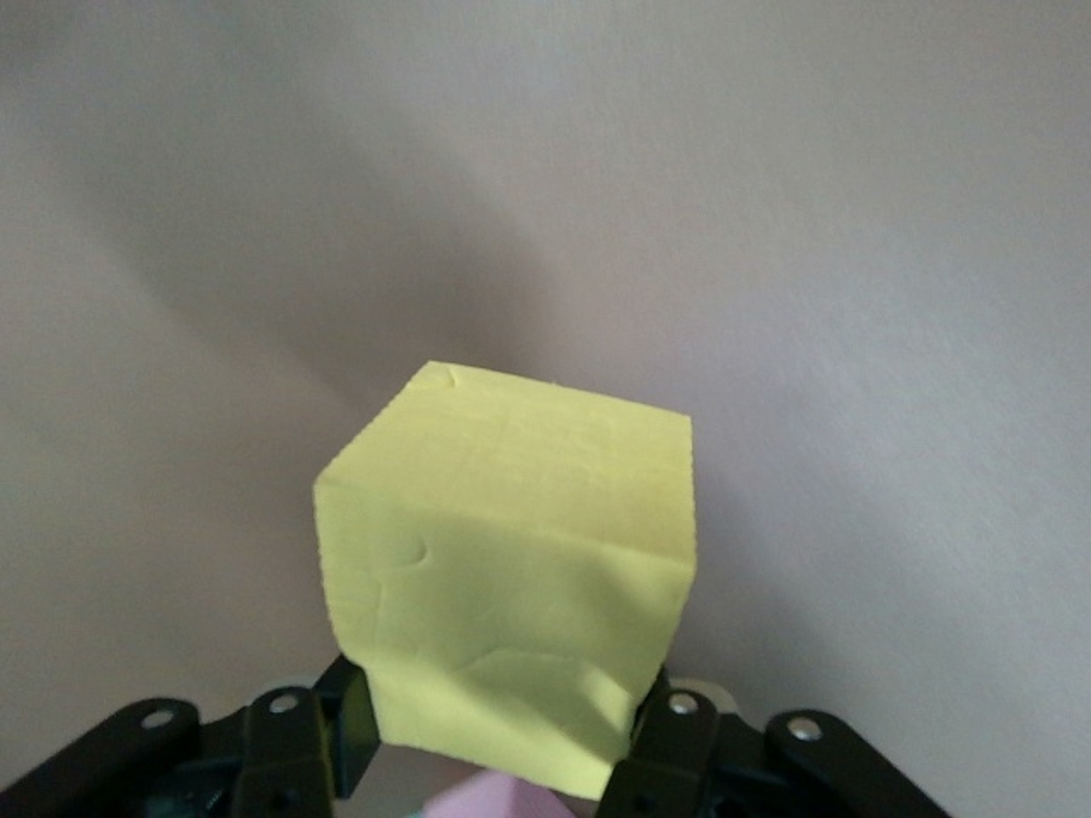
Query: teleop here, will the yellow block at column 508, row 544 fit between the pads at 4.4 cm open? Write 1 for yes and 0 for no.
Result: 0
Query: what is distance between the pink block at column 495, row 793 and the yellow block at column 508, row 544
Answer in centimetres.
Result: Approximately 25.0 cm
